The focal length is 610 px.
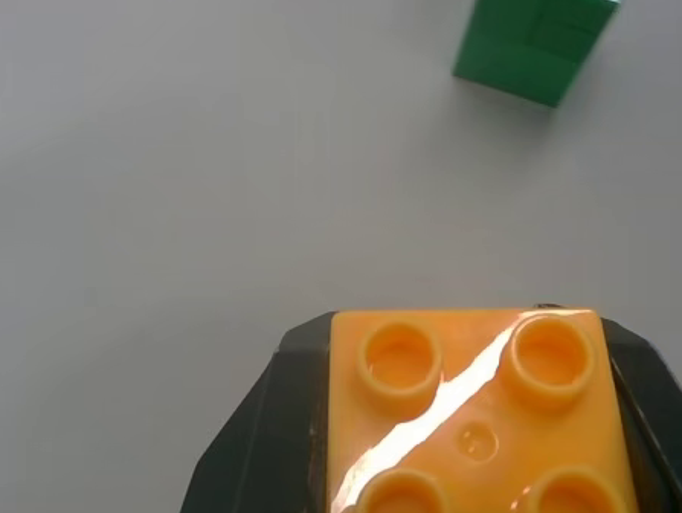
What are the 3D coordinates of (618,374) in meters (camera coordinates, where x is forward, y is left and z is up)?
(0.071, -0.034, -0.014)

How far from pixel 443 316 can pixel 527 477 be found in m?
0.022

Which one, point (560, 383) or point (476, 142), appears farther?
point (476, 142)

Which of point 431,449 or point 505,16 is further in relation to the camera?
point 505,16

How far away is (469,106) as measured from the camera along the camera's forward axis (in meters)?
0.151

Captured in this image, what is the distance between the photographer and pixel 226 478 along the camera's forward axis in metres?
0.061

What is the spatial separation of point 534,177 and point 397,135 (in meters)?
0.035

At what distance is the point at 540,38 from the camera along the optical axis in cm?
13.3

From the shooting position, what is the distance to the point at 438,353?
7.0cm

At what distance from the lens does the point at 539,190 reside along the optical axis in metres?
0.141

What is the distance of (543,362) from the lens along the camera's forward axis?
0.072 m

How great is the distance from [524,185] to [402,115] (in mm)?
35

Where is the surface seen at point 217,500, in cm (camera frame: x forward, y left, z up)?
(5.9, 1.2, -2.4)

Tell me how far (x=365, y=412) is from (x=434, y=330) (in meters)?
0.013

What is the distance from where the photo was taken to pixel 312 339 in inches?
3.18

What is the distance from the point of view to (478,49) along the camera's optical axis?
5.62 inches

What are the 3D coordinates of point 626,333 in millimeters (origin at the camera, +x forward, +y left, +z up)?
(78, -38, -10)

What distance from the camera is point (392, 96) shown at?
0.153m

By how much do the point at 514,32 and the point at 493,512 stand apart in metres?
0.108

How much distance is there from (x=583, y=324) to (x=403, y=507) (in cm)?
3.3

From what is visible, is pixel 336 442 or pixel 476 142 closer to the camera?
pixel 336 442
